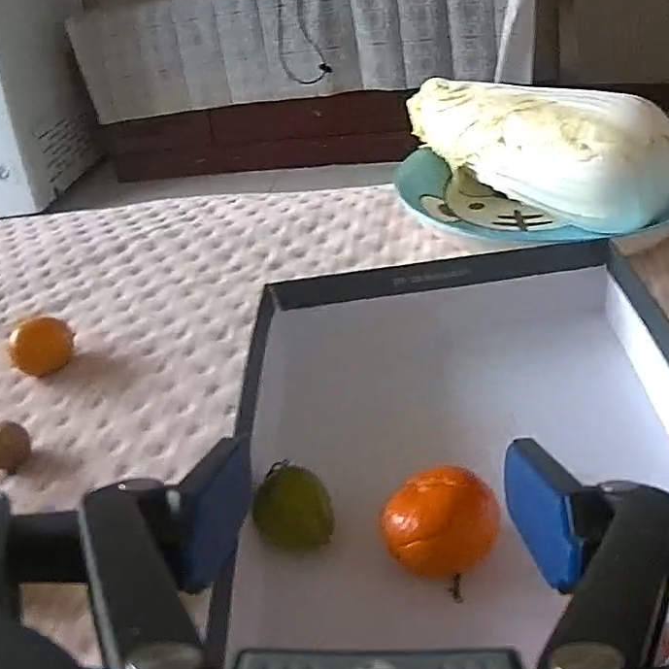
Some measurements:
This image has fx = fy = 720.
Would pulling the orange fruit at pixel [439, 523] to the left bring it closer to the centre of the photo?
Yes.
If the image's left-right axis were kept as is, which side of the orange fruit at pixel [439, 523] would the green fruit at pixel [293, 511] be on: right or left?
Left.
